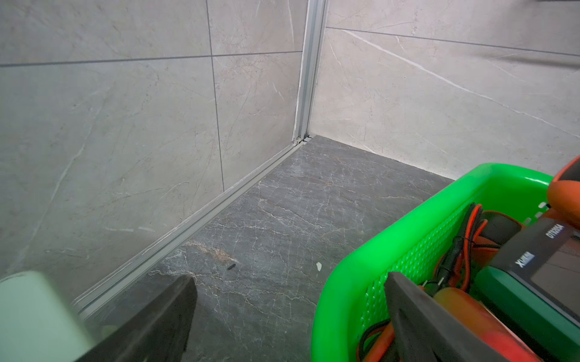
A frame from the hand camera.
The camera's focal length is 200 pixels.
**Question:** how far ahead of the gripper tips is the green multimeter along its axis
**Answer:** 2.0 centimeters

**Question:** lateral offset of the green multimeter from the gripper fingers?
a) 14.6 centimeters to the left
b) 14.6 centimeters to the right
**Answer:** b

